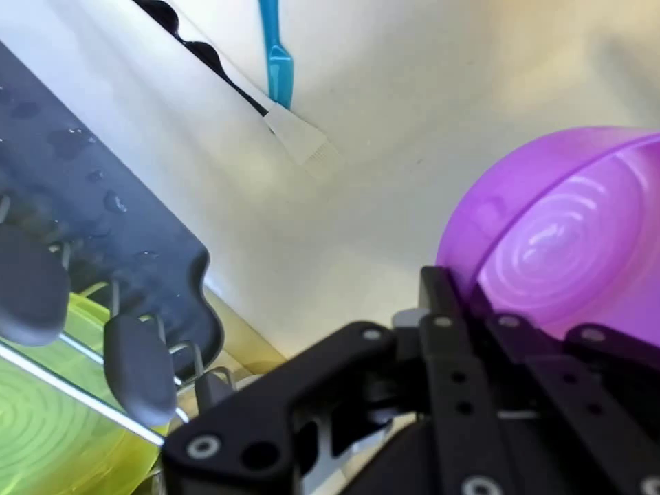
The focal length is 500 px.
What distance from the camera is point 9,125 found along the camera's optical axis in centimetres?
24.2

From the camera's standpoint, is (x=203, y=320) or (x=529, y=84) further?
(x=529, y=84)

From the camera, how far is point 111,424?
308 millimetres

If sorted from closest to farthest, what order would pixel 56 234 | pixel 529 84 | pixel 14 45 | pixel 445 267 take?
pixel 445 267
pixel 56 234
pixel 14 45
pixel 529 84

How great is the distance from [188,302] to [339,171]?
248mm

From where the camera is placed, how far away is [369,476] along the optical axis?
0.081 metres

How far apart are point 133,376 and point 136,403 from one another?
0.012m

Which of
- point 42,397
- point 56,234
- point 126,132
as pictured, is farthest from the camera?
point 126,132

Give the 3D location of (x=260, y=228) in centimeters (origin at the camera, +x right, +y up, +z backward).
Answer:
(-7.2, 2.0, -52.7)

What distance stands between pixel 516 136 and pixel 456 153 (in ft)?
0.223

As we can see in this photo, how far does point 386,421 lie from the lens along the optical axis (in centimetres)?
12.4

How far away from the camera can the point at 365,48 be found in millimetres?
450

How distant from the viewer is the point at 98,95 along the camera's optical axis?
1.397ft

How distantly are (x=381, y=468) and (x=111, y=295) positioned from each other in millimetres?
236

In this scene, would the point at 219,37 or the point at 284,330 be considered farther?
the point at 284,330

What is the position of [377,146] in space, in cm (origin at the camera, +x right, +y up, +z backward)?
(4.8, 10.1, -50.6)

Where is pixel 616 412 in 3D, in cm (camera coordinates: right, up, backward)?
(5.0, -2.9, -8.5)

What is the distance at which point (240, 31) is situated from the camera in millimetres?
422

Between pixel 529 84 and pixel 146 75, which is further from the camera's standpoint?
pixel 529 84

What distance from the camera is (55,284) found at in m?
0.205

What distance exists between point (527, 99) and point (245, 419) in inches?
19.91

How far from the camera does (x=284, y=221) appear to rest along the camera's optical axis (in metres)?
0.527

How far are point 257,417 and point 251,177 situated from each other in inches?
16.51
